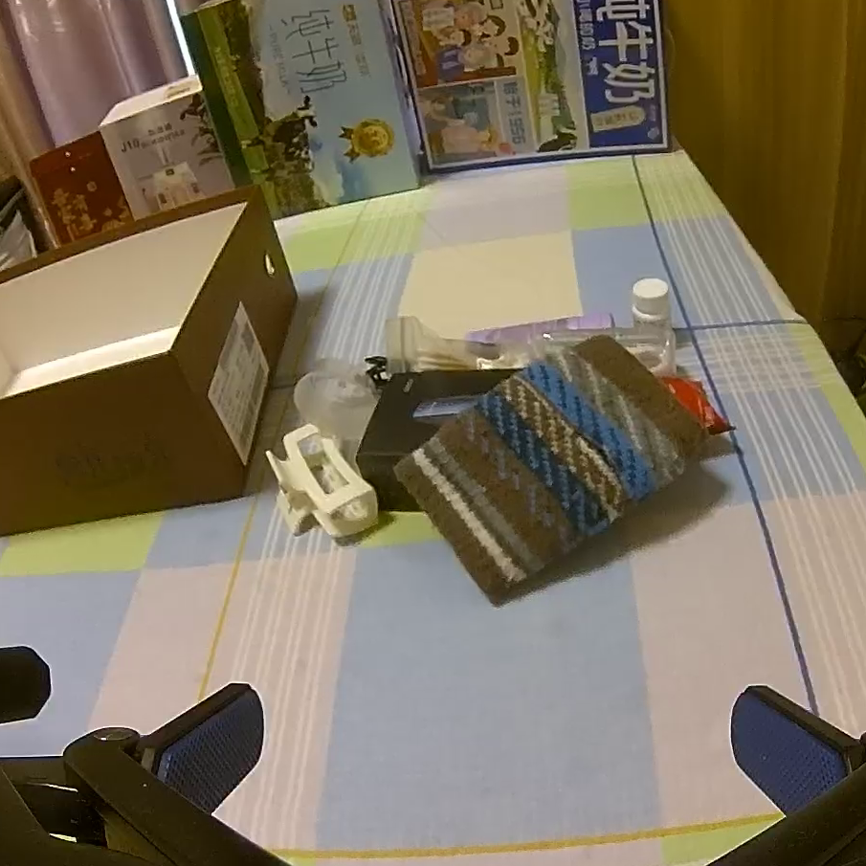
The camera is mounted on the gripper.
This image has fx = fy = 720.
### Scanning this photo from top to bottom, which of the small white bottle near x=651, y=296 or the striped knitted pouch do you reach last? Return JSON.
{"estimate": "the striped knitted pouch"}

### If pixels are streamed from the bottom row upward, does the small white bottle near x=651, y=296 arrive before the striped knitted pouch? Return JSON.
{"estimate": "no"}

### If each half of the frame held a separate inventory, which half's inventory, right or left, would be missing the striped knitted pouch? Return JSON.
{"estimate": "left"}

